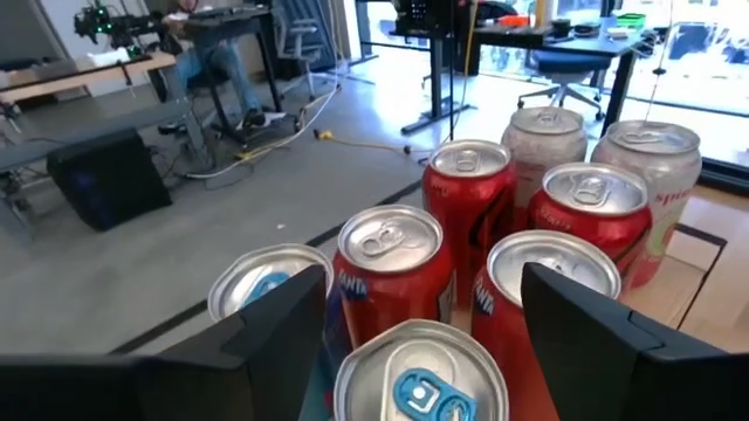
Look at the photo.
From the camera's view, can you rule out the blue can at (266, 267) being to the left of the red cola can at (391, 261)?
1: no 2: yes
1
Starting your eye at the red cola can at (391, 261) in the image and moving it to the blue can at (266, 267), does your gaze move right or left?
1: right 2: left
2
